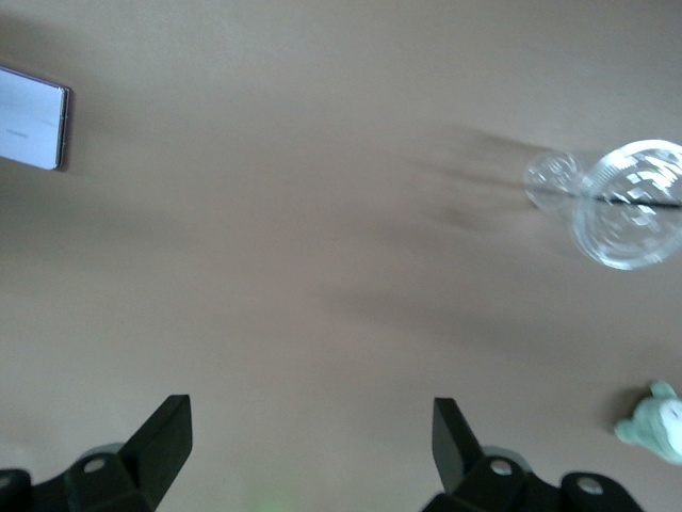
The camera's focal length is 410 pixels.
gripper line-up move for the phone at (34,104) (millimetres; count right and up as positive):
-290, 182
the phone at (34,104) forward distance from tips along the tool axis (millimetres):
263
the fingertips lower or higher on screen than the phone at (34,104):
lower
